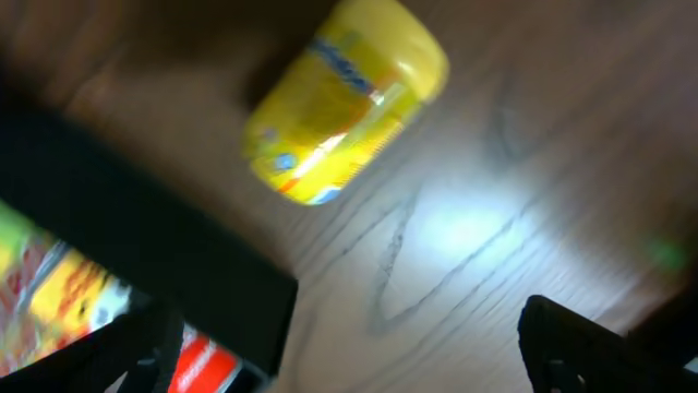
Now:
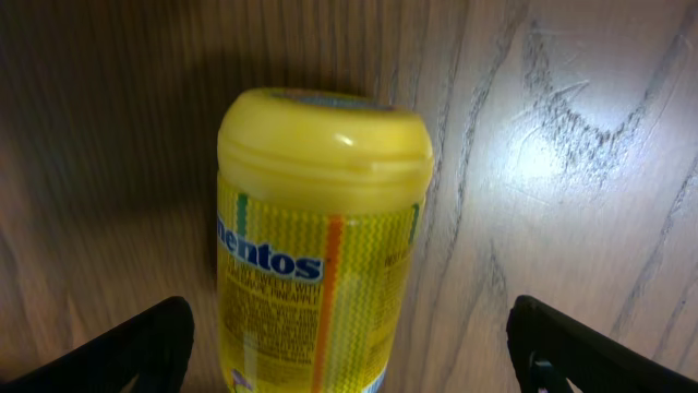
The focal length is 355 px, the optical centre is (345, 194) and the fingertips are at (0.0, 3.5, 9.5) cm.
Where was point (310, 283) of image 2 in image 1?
[357, 94]
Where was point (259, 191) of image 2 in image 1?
[367, 34]
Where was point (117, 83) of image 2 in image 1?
out of view
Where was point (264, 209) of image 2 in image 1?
[363, 44]
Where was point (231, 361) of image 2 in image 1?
[271, 122]
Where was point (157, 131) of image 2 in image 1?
out of view
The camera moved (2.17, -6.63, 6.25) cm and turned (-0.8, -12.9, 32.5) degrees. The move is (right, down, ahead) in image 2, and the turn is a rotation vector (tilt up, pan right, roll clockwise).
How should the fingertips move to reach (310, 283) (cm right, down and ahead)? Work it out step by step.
In image 1: (357, 94)
Lens distortion: small
Corrected for the turn = (357, 94) rotated by (0.8, 12.9, -32.5) degrees = (376, 74)
Disparity in y = 74 - 283 = -209 px
Pixels from centre = 74 - 194 = -120 px
Depth = (focal length × move down - pixels from centre × move ahead) / disparity = (355 × (-6.63) - (-120) × 6.25) / (-209) = (-2353.65 - (-750)) / (-209) = -1603.65 / (-209) = 7.7 cm
Right of the camera = (x - centre x) × depth / focal length = (310 - 345) × 7.7 / 355 = -0.8 cm
Down from the camera = (y - centre y) × depth / focal length = (283 - 194) × 7.7 / 355 = 1.9 cm
Offset = (right, down, depth) - fingertips = (-0.8, 1.9, 7.7) - (0.0, 3.5, 9.5) = (-0.8, -1.6, -1.8) cm
Between the fingers? no
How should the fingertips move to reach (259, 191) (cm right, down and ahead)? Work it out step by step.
In image 1: (367, 34)
Lens distortion: small
Corrected for the turn = (367, 34) rotated by (0.8, 12.9, -32.5) degrees = (351, 18)
Disparity in y = 18 - 191 = -173 px
Pixels from centre = 18 - 194 = -176 px
Depth = (focal length × move down - pixels from centre × move ahead) / disparity = (355 × (-6.63) - (-176) × 6.25) / (-173) = (-2353.65 - (-1100)) / (-173) = -1253.65 / (-173) = 7.2 cm
Right of the camera = (x - centre x) × depth / focal length = (259 - 345) × 7.2 / 355 = -1.7 cm
Down from the camera = (y - centre y) × depth / focal length = (191 - 194) × 7.2 / 355 = -0.1 cm
Offset = (right, down, depth) - fingertips = (-1.7, -0.1, 7.2) - (0.0, 3.5, 9.5) = (-1.7, -3.6, -2.3) cm
Between the fingers? no
